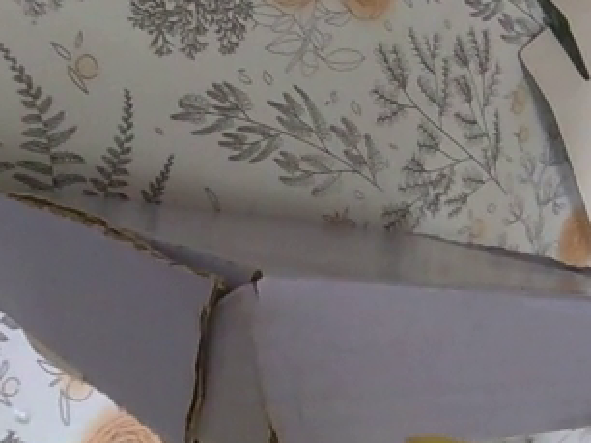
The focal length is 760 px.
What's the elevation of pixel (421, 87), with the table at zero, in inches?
0.0
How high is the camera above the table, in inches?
8.8
